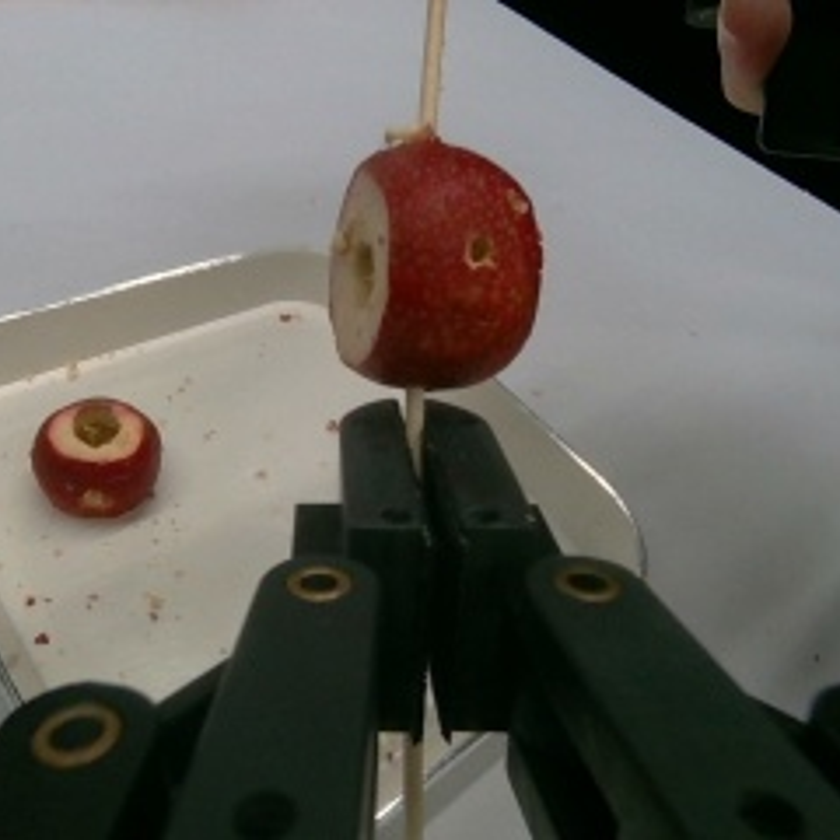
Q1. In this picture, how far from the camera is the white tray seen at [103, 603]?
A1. That's 16.7 centimeters.

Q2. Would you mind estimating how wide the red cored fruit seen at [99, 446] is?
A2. It measures about 2.8 centimeters.

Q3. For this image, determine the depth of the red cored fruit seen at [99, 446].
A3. Looks like 17.6 centimeters.

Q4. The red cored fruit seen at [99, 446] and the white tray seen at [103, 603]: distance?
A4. My estimate is 3.6 centimeters.

